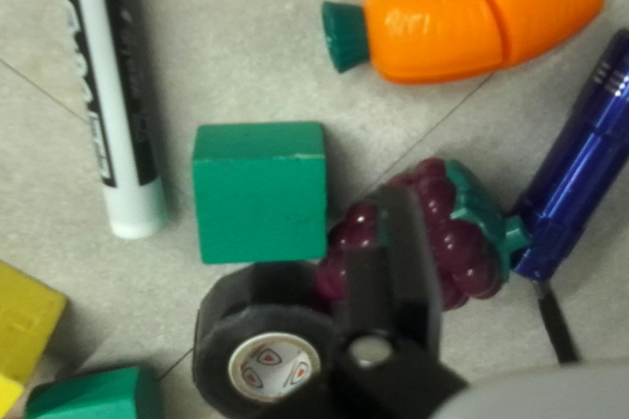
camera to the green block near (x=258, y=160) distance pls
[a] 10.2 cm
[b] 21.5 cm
b
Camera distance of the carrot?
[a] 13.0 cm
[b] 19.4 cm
b
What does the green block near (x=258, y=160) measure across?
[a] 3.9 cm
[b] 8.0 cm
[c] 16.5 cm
a
